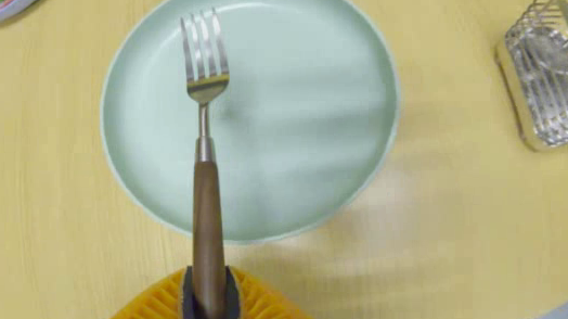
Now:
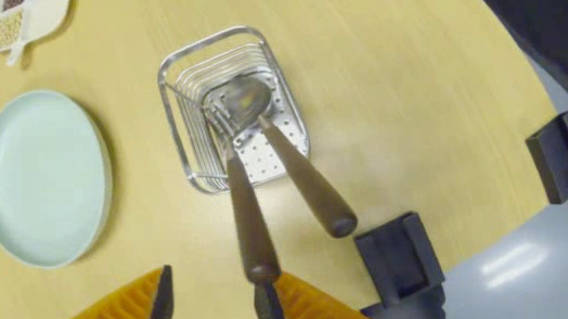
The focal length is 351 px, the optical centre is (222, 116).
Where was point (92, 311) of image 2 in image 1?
on the gripper
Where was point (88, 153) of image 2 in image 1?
[338, 70]
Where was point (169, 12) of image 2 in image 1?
out of view
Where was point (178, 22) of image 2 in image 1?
out of view
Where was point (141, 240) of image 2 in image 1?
[398, 206]
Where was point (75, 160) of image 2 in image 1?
[311, 76]
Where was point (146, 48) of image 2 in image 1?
out of view
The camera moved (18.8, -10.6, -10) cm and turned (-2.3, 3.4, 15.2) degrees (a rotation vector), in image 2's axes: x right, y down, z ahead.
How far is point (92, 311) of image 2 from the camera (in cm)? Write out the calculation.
In image 1: it moves with the camera, so can't triangulate
Depth by eye ≈ 9.1 cm
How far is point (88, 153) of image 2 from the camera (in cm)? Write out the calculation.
In image 1: (338, 70)
Lens distortion: too large to triangulate
Depth by eye ≈ 33.2 cm
